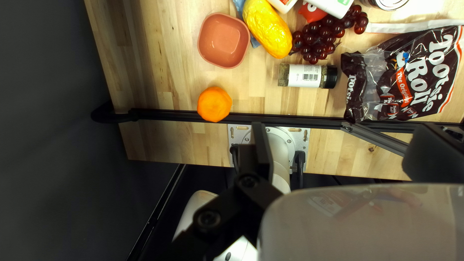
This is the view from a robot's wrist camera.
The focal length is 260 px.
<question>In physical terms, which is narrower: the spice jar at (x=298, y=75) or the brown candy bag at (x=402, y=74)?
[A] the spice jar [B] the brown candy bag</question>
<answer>A</answer>
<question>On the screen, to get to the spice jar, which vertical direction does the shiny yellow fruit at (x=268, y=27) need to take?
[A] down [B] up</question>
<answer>A</answer>
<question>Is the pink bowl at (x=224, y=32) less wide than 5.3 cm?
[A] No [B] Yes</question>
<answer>A</answer>
